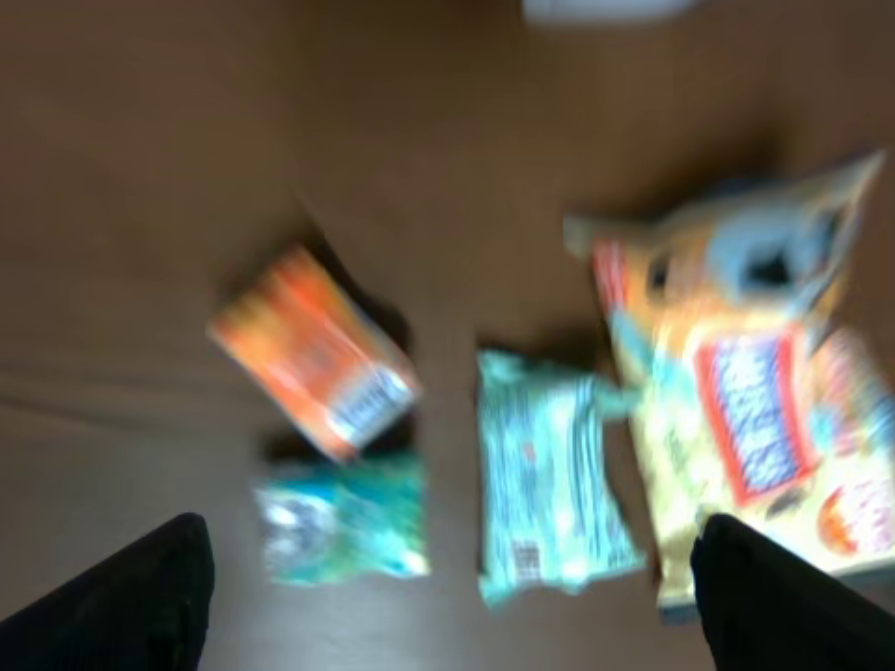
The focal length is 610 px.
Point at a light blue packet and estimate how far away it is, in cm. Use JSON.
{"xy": [558, 537], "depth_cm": 28.0}
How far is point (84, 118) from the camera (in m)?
0.244
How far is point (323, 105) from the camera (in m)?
0.263
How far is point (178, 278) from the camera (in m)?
0.261
